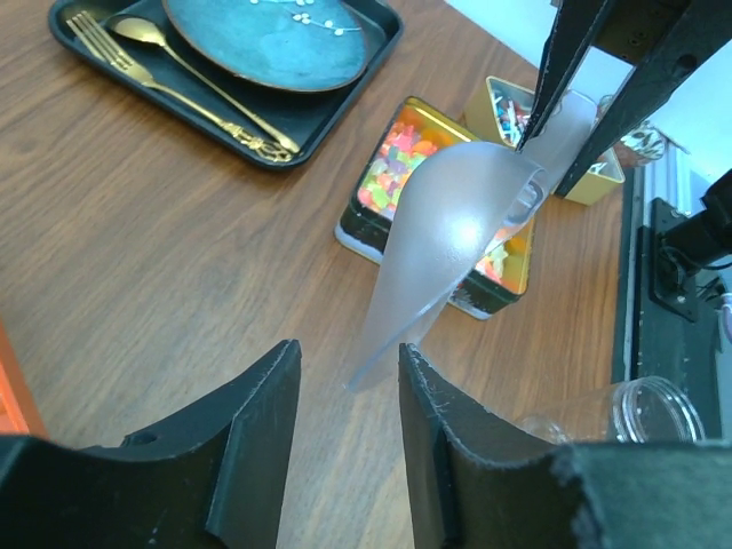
Assess if the black tray seen at (70, 39) is at a larger distance from the camera than the teal plate seen at (263, 39). Reply YES or NO. NO
So how far is the spot at (213, 455) from the teal plate seen at (263, 39)? Straight line: 49.7 centimetres.
What's the camera depth reading for the spot at (145, 66)? The camera is 39.7 centimetres from the spot at (145, 66).
Which one is farther, camera-wise: the spot at (262, 289) or the spot at (555, 247)? The more distant is the spot at (555, 247).
From this vantage point, how far off is the spot at (213, 455)? The spot at (213, 455) sits about 6.5 centimetres away.
please estimate depth for the spot at (78, 32) The spot at (78, 32) sits about 36.2 centimetres away.
How much distance separates the camera from the spot at (260, 328)? It's roughly 33.2 centimetres from the lens.
If you measured straight from the black tray seen at (70, 39) to the spot at (260, 328) with a ruler, what would you get? Roughly 28.3 centimetres in a straight line.
